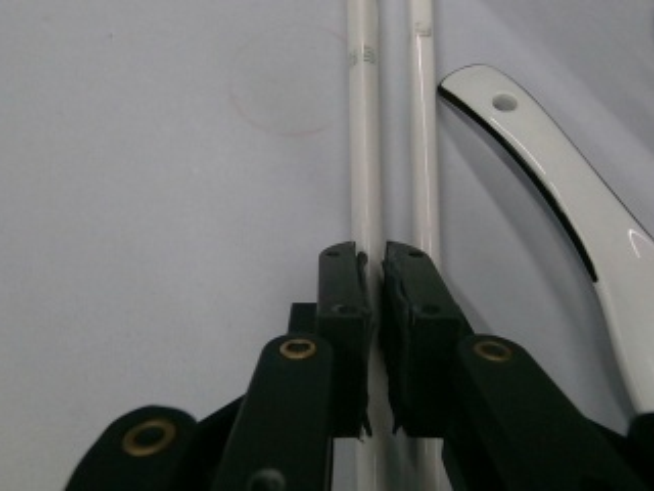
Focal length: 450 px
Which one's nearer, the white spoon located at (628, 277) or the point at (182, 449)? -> point at (182, 449)
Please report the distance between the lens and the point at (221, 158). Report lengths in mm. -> 122
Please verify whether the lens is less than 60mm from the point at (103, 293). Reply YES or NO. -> NO.
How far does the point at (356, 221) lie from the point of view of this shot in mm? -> 102
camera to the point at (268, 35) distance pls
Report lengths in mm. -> 134
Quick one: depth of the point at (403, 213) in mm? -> 109
